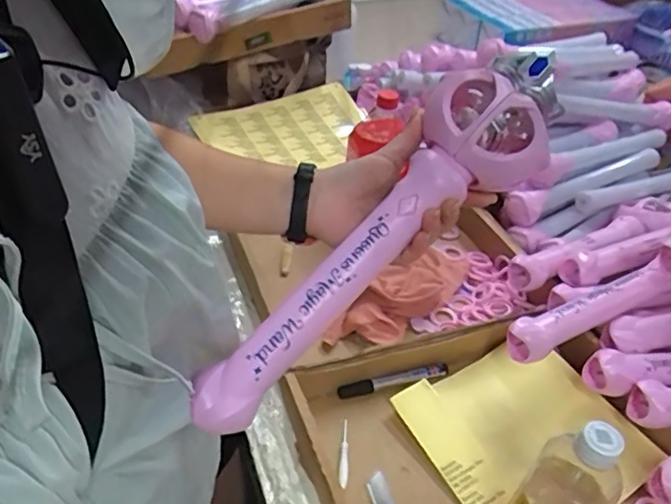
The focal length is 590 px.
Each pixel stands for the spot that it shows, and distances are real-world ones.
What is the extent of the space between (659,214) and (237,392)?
0.711m

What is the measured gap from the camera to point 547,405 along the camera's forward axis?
0.666 meters

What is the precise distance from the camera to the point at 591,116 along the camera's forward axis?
3.154 ft

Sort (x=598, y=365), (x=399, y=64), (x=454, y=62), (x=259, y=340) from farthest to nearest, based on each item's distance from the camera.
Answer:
(x=399, y=64)
(x=454, y=62)
(x=598, y=365)
(x=259, y=340)

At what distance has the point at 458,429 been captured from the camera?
641 mm

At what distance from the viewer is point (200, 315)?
0.360 meters

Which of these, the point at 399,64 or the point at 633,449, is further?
the point at 399,64

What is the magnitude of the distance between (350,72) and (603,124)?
0.527 metres

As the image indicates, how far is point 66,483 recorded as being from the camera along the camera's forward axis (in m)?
0.253

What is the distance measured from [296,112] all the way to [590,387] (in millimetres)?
665

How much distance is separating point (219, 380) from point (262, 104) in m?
0.736

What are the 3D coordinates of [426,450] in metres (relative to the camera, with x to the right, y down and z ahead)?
(0.095, 0.207, 0.611)

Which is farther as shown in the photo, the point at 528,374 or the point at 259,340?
the point at 528,374

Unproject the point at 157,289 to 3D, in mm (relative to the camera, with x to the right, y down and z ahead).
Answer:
(-92, 20, 302)

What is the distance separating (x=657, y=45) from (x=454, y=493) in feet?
3.752

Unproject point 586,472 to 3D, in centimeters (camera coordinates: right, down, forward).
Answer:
(21.5, 19.0, 50.3)

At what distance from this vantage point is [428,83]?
99.5cm

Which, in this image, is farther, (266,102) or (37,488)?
(266,102)

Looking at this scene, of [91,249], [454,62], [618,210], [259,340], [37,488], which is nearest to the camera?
[37,488]

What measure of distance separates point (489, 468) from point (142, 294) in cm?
44.7

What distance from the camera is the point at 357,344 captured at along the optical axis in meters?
0.730

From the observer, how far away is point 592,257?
75.0 centimetres

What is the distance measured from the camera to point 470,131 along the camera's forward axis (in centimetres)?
43.4
